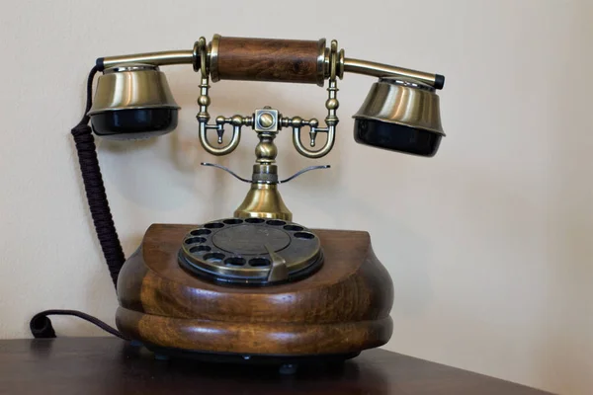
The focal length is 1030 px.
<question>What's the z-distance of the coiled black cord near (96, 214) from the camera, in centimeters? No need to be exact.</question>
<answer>The depth of the coiled black cord near (96, 214) is 87 cm.</answer>
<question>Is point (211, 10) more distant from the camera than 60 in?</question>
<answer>nope</answer>
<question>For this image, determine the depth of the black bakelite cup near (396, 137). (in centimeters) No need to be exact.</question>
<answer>The range from the camera to the black bakelite cup near (396, 137) is 80 cm.</answer>
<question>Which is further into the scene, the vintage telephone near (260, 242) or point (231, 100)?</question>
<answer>Seen from the camera, of the vintage telephone near (260, 242) and point (231, 100) the further one is point (231, 100).</answer>
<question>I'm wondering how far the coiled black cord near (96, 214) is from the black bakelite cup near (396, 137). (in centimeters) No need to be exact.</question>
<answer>The estimated distance from the coiled black cord near (96, 214) to the black bakelite cup near (396, 137) is 26 cm.</answer>
